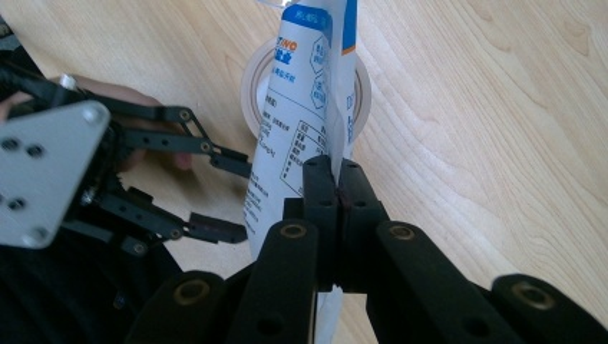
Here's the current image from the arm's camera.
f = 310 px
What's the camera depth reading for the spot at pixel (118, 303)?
28 centimeters
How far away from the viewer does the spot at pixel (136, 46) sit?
27 centimeters
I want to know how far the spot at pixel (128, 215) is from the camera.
18 centimeters
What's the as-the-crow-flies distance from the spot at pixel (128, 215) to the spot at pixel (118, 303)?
15 centimeters
